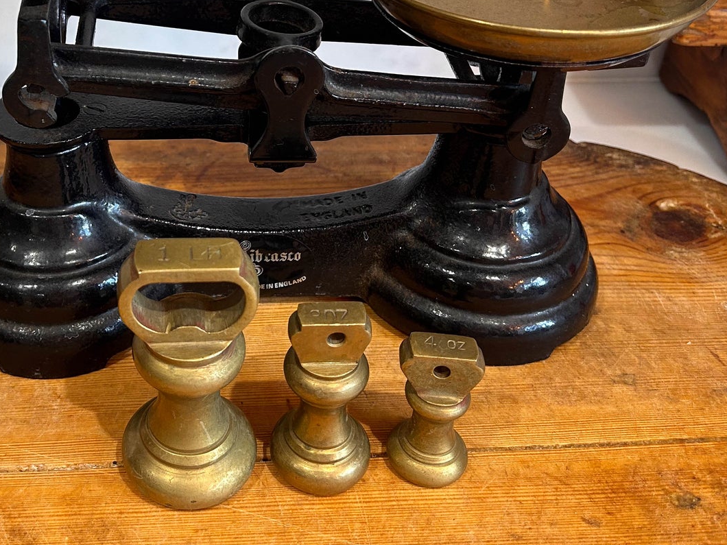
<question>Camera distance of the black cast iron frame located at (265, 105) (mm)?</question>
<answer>The black cast iron frame located at (265, 105) sits about 466 millimeters away.</answer>
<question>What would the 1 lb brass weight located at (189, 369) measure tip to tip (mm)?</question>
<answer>89 millimeters.</answer>
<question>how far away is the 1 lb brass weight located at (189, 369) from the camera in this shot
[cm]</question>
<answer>Close to 42.6 centimeters.</answer>
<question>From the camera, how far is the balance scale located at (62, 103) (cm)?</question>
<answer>It's roughly 50.0 centimeters from the lens.</answer>
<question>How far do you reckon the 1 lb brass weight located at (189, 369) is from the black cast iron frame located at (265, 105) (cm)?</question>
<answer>They're about 9.8 centimeters apart.</answer>
